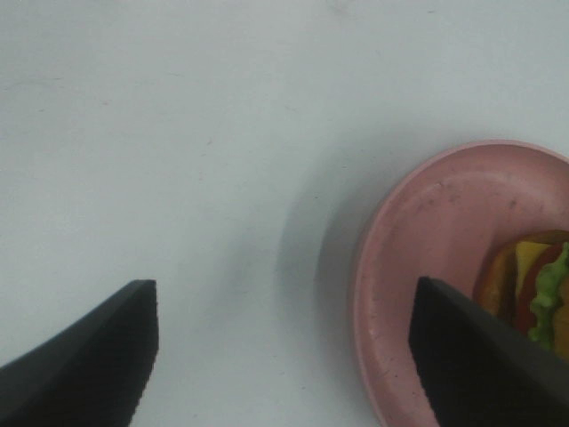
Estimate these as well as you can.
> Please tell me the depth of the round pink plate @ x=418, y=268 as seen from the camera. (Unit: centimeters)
27.3 cm
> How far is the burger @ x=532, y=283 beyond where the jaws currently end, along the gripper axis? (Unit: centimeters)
9.7 cm
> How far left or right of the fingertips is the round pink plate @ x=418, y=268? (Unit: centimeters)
Right by 8.5 cm
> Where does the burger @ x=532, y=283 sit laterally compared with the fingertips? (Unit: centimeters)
Right by 13.1 cm
